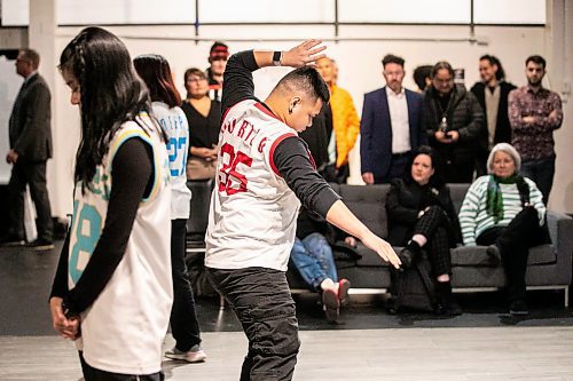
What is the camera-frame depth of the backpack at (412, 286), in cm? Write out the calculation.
Opposite edges: (421, 253), (421, 312)
True span across the line of sight ≈ 32.9 cm
Span in the image = 312 - 253 = 59 px
Focal length ≈ 1070 px
Distance = focal length * true span / span in the image = 1070 * 32.9 / 59 = 596.7 cm
